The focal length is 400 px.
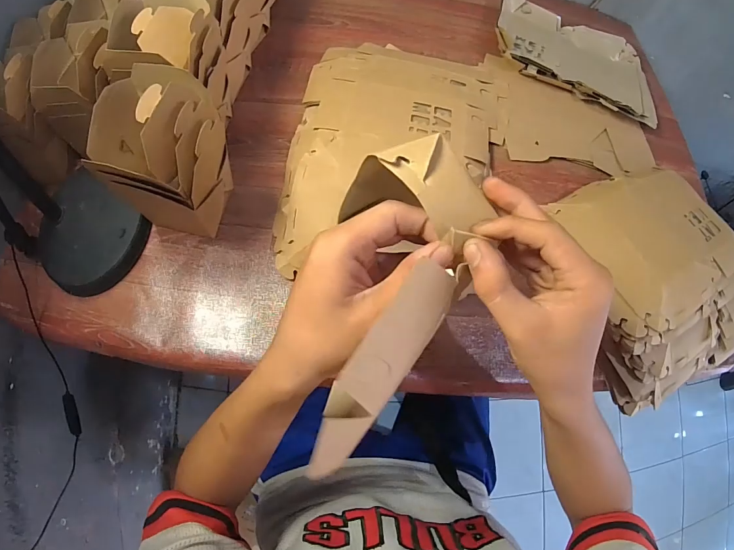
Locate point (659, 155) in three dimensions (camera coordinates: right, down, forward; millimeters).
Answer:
(459, -189, 496)

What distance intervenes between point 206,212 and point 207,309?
0.097 meters

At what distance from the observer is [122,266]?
15.03 inches

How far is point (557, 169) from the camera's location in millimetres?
472

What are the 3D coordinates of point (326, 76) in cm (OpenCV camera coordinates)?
(-6.0, -25.7, 48.1)

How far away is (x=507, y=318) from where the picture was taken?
0.206 m

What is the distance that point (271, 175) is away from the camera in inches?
17.54

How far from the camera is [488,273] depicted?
8.18 inches

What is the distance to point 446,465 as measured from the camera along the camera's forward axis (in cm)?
46.2

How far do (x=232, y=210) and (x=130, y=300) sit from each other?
154 millimetres

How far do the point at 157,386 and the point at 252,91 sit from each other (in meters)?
0.786

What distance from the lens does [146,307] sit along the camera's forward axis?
384 mm

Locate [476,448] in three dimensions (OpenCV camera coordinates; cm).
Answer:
(14.8, 25.1, 52.3)

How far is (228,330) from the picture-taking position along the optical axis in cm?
38.7

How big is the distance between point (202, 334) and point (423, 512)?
0.915 feet

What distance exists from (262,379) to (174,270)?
0.754ft

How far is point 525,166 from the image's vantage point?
473mm
